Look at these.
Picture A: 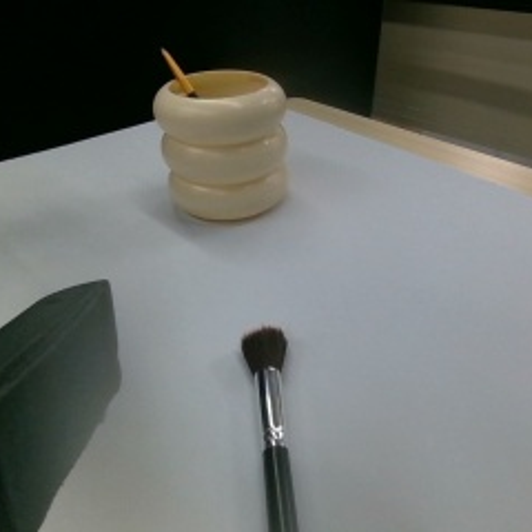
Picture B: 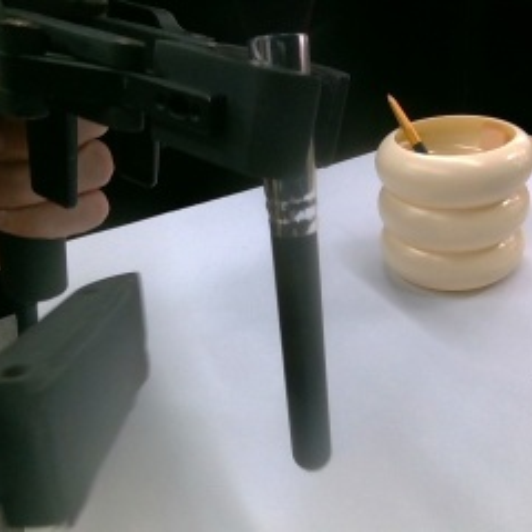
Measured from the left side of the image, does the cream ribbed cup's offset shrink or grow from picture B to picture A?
shrink
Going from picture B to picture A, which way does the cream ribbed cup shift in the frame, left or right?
left
